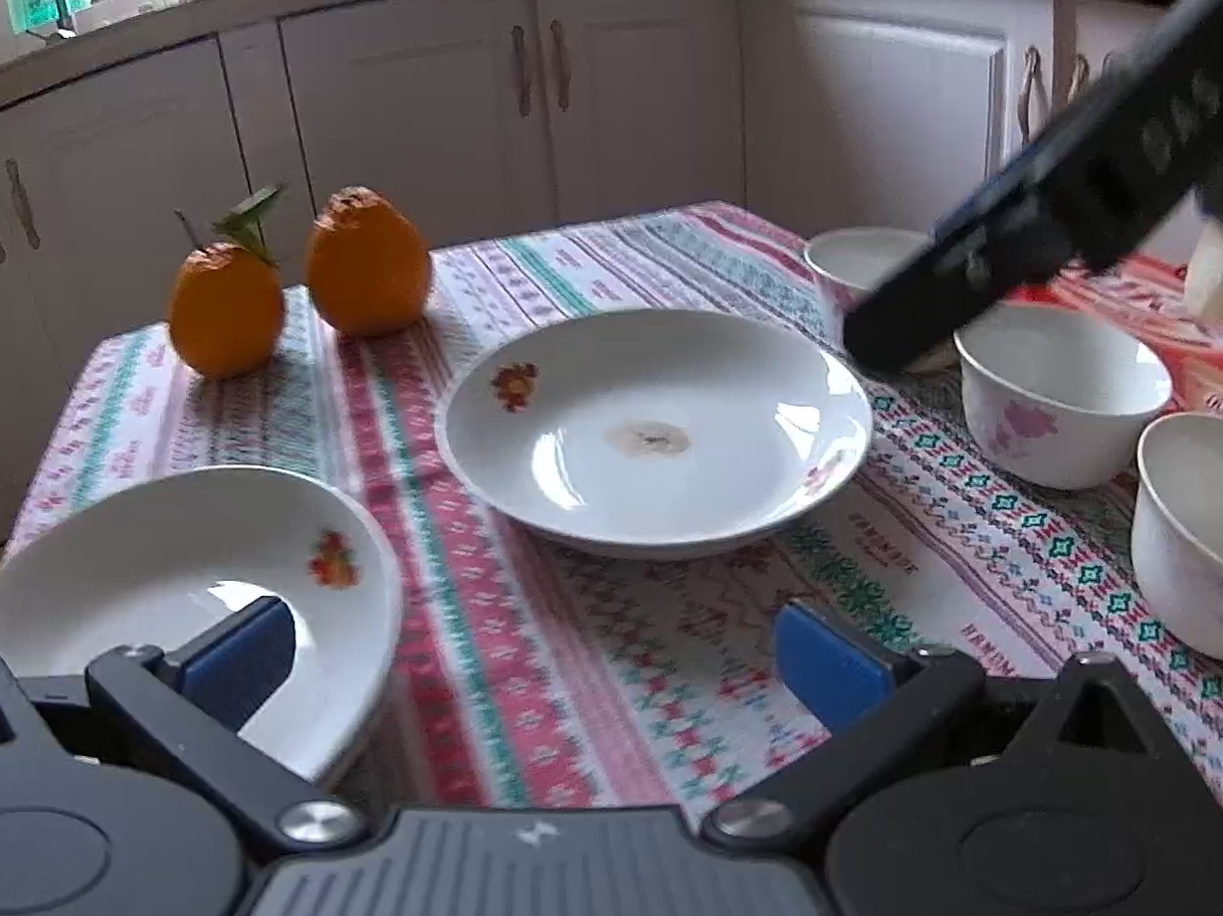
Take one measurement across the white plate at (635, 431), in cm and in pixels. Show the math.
Physical span ≈ 17.2 cm
Opposite edges: (437, 434), (869, 434)
Apparent span = 869 - 437 = 432 px
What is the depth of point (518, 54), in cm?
101.1
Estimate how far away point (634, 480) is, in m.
0.310
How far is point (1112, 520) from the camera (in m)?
0.242
